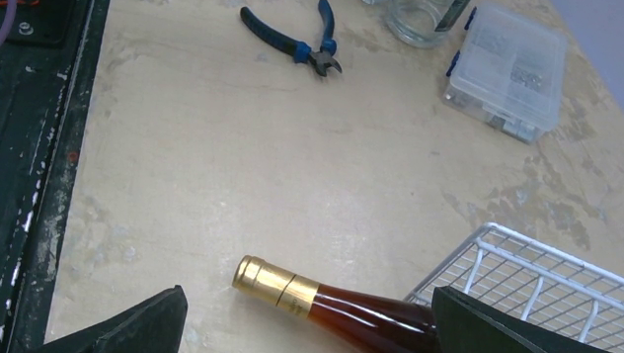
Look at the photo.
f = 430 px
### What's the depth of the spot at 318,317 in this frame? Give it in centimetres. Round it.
31

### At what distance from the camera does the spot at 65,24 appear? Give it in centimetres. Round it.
48

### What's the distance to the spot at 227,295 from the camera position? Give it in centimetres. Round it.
35

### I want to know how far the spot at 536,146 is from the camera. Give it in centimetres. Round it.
54

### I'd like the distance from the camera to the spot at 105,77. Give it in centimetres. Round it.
46

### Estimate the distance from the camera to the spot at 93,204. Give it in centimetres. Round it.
38

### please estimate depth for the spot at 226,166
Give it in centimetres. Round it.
43

